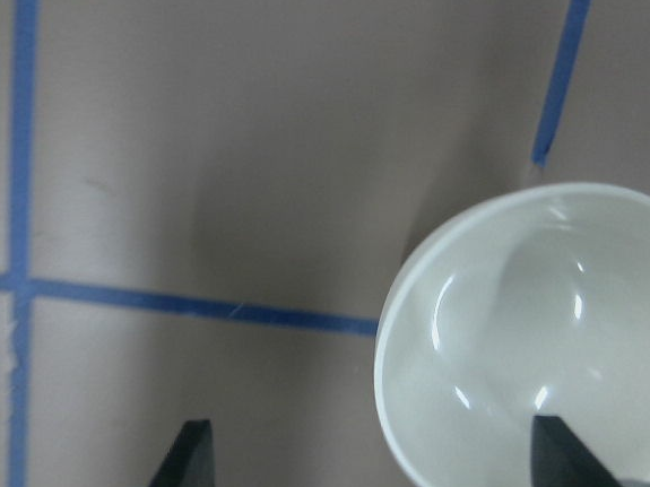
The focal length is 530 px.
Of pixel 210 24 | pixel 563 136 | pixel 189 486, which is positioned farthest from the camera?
pixel 563 136

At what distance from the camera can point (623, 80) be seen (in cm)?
25.9

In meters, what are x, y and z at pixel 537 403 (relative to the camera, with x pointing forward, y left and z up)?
(0.300, -0.121, -0.091)

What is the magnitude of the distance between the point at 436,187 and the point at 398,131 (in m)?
0.04

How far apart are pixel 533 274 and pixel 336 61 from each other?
152 millimetres

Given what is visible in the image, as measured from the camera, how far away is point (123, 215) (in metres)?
0.27

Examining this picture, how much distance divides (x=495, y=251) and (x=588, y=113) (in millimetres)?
83

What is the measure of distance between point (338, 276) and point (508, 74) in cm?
13.2

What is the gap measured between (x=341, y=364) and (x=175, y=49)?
0.18 metres

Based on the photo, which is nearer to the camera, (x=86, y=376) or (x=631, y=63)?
(x=631, y=63)

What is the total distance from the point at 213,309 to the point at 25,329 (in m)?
0.10

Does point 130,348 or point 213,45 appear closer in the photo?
point 213,45

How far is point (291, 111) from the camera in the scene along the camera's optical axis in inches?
10.12

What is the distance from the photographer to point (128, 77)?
0.25 m

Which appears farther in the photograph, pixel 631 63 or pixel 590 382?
pixel 590 382

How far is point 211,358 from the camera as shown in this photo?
289 mm

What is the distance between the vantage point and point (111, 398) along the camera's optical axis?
29.2cm

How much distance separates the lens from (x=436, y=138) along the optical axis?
0.26 m

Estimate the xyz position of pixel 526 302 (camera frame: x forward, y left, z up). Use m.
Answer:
(0.288, -0.110, -0.032)

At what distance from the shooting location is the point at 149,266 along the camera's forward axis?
27.4 centimetres

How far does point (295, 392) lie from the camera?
0.980 ft

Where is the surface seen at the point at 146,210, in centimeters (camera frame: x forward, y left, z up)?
(26.6, 8.9, 1.6)

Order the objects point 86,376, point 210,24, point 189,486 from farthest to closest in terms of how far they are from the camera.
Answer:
point 86,376 > point 210,24 > point 189,486
